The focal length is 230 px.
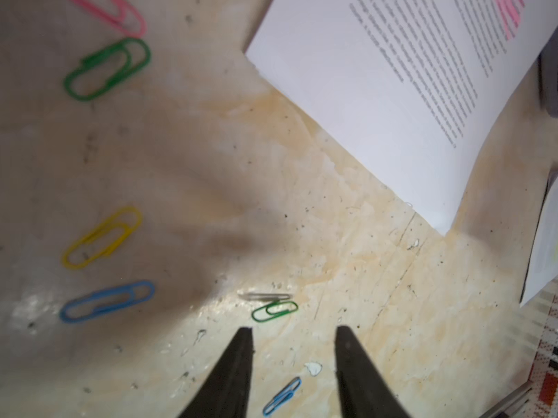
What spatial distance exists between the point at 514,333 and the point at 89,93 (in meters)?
0.605

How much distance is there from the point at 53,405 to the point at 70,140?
0.090m

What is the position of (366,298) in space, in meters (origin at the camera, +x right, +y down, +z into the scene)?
(0.064, 0.061, 0.168)

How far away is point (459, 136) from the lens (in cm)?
18.7

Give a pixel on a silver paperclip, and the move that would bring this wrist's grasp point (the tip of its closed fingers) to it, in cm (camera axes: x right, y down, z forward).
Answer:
[264, 296], offset (-1.3, -0.6, 3.0)

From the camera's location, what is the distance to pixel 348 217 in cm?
14.5

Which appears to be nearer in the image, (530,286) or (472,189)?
(472,189)

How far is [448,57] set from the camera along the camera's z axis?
161 millimetres

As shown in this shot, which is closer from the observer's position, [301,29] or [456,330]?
[301,29]

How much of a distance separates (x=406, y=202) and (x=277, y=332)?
0.406 ft

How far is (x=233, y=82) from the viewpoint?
9.9cm

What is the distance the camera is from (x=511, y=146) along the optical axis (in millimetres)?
242

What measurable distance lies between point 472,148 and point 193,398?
0.260 meters

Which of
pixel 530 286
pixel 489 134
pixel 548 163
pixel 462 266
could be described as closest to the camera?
pixel 489 134

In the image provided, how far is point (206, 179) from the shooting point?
0.101m

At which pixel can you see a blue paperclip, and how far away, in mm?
(284,393), 146 mm

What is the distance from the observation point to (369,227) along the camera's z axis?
15.6 cm

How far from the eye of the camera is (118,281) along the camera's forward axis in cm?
9.3

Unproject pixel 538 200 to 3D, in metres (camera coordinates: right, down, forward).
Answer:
(0.381, -0.012, 0.320)
